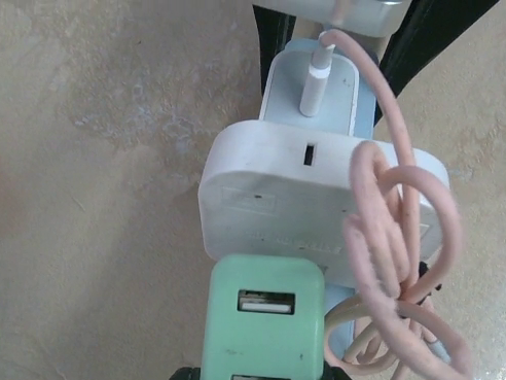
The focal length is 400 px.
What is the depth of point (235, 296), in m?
0.087
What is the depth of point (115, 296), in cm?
19.5
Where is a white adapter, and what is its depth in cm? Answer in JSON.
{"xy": [276, 196], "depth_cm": 9.9}
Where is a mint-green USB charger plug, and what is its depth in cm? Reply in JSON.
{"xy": [261, 363], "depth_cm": 8.3}
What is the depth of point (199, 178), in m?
0.204
